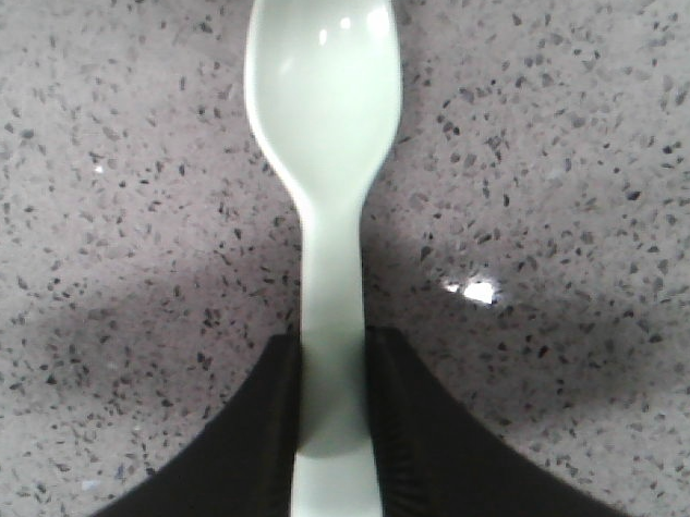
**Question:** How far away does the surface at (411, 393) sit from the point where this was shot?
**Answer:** Around 9.1cm.

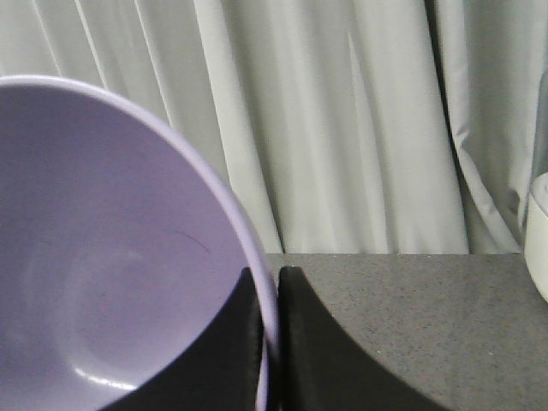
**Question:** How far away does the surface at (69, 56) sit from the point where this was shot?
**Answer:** Around 88.5cm.

